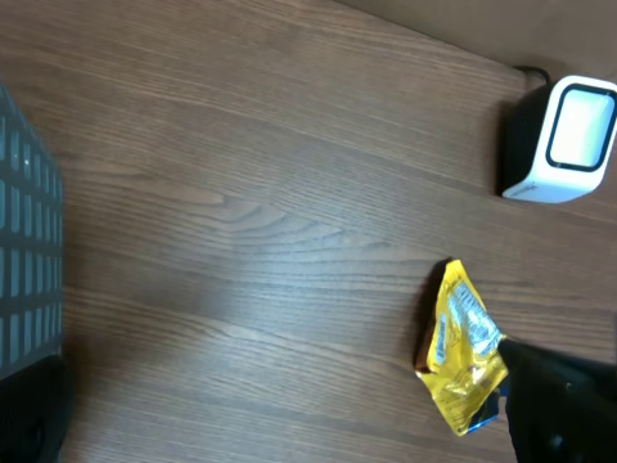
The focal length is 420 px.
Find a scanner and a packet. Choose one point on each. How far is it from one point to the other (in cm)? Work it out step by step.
Scanner: pixel (559, 136), depth: about 42.8 cm
Packet: pixel (462, 350), depth: about 43.1 cm
Difference in the image plane: about 24.3 cm
Depth difference = 43.1 - 42.8 = 0.3 cm
Distance = sqrt(difference in the image plane^2 + depth difference^2) = sqrt(24.3^2 + 0.3^2) = 24.3 cm
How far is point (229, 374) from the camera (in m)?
0.411
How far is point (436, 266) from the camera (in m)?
0.467
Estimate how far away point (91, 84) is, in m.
0.415
